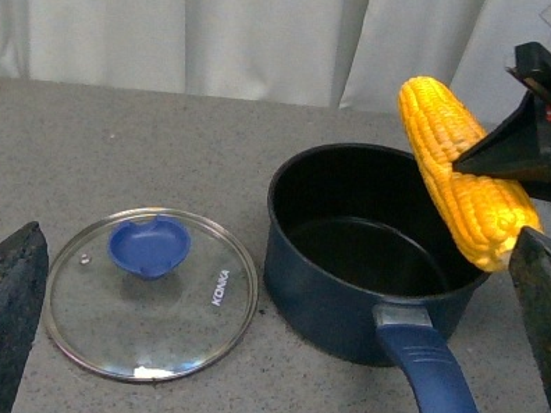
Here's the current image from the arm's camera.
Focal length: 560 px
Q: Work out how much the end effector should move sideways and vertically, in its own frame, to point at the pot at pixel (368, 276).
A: right 11.3 cm / down 26.6 cm
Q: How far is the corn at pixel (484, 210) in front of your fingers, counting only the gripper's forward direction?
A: 16.8 cm
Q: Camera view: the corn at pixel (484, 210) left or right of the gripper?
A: right
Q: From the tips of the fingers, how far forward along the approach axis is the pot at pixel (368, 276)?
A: 27.1 cm
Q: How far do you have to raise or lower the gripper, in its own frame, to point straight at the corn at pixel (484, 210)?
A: down 12.0 cm
